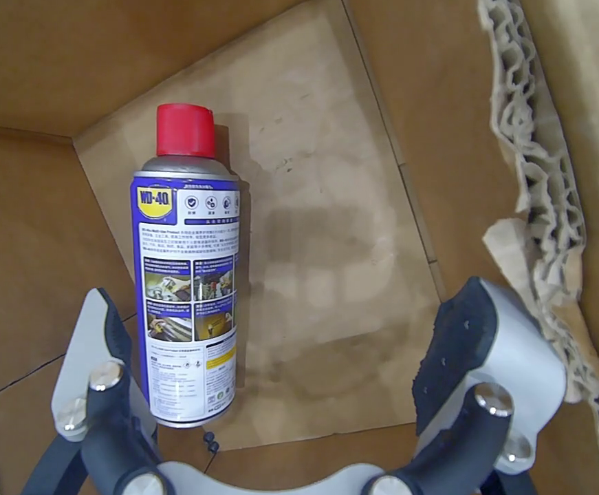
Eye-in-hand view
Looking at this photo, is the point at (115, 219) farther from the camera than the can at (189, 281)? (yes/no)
yes
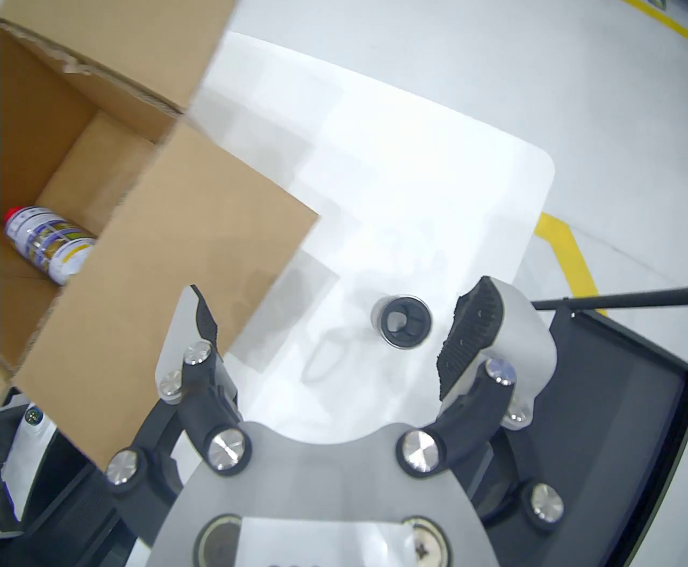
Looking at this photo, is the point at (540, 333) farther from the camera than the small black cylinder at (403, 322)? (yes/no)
no
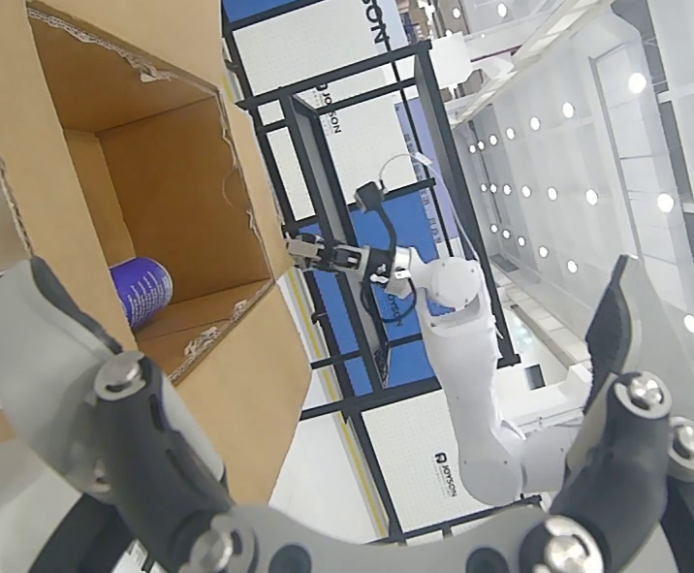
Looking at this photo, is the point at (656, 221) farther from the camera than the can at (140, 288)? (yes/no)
yes
